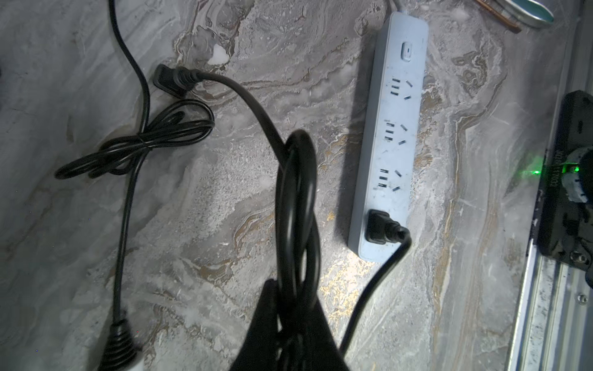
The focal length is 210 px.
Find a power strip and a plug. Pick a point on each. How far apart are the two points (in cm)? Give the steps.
Power strip: pixel (386, 165), depth: about 18.9 cm
Plug: pixel (384, 229), depth: about 17.0 cm
Offset across the image: about 5.1 cm
Depth offset = 18.9 - 17.0 = 1.9 cm
Straight-line distance = sqrt(offset across the image^2 + depth offset^2) = sqrt(5.1^2 + 1.9^2) = 5.4 cm
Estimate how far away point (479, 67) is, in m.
0.238
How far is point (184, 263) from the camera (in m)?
0.186
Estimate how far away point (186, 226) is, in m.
0.188
